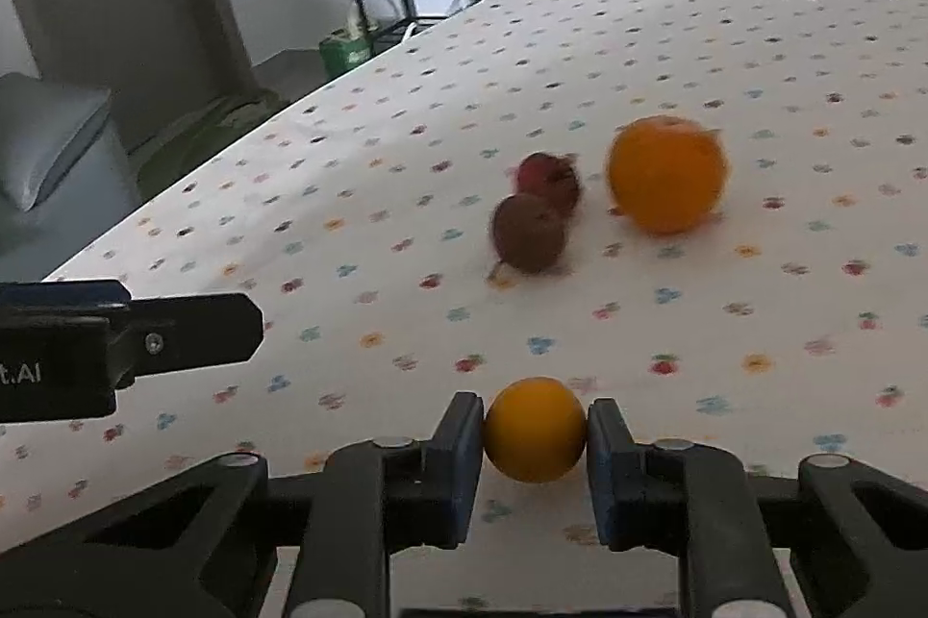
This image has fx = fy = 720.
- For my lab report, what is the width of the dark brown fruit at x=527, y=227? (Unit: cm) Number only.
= 2.4
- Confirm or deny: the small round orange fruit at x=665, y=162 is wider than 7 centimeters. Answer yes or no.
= no
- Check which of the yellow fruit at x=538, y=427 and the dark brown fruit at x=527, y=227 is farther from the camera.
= dark brown fruit
